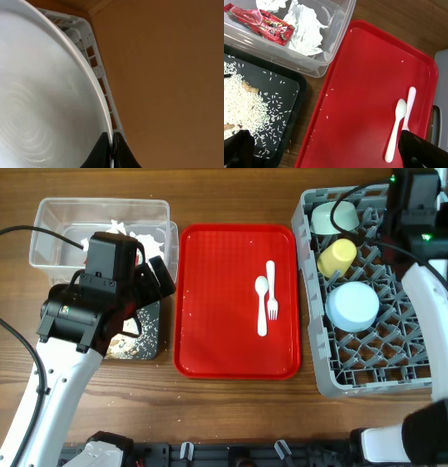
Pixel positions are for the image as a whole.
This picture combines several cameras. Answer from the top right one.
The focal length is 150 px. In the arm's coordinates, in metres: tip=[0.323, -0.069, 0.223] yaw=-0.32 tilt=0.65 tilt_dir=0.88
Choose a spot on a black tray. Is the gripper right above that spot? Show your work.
Black tray: pixel (289, 80)
Going straight down, the gripper lands at: (296, 115)
Offset right in the image ≈ -0.017 m
Offset up in the image ≈ 0.073 m
Image right, in the arm's axes = (cos(yaw), sin(yaw)) = (cos(-0.32), sin(-0.32)) = (0.949, -0.315)
Image up, in the arm's axes = (-sin(yaw), cos(yaw)) = (0.315, 0.949)
Move = offset right · image right + offset up · image up = -0.017 · (0.949, -0.315) + 0.073 · (0.315, 0.949) = (0.007, 0.075) m
New position = tip + move = (0.323, -0.069) + (0.007, 0.075) = (0.330, 0.006) m
Distance to move = √(0.007² + 0.075²) = 0.075 m
Lined up (within 0.02 m)? 0.075 ≥ 0.02, so no
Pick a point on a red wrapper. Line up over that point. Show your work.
Red wrapper: pixel (263, 25)
Going straight down, the gripper lands at: (296, 115)
Offset right in the image ≈ -0.072 m
Offset up in the image ≈ 0.176 m
Image right, in the arm's axes = (cos(yaw), sin(yaw)) = (cos(-0.32), sin(-0.32)) = (0.949, -0.315)
Image up, in the arm's axes = (-sin(yaw), cos(yaw)) = (0.315, 0.949)
Move = offset right · image right + offset up · image up = -0.072 · (0.949, -0.315) + 0.176 · (0.315, 0.949) = (-0.013, 0.190) m
New position = tip + move = (0.323, -0.069) + (-0.013, 0.190) = (0.310, 0.121) m
Distance to move = √((-0.013)² + 0.190²) = 0.190 m
Lined up before moving (within 0.02 m)? 0.190 ≥ 0.02, so no
